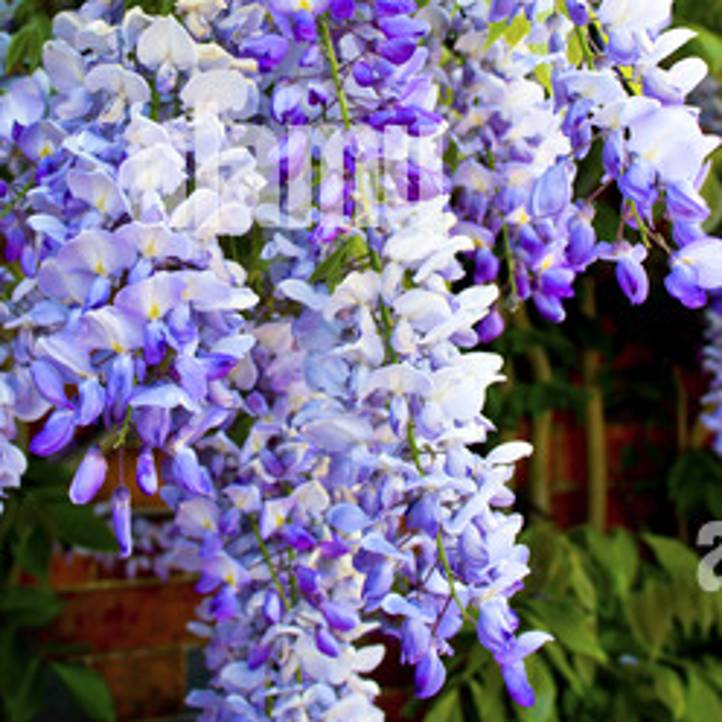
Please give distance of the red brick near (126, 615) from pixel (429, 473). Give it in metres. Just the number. 0.74
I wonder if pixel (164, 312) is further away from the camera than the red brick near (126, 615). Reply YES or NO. NO
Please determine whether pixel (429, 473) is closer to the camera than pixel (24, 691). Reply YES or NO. YES
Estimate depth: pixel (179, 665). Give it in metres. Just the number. 1.58
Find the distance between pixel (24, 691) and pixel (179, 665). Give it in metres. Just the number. 0.22
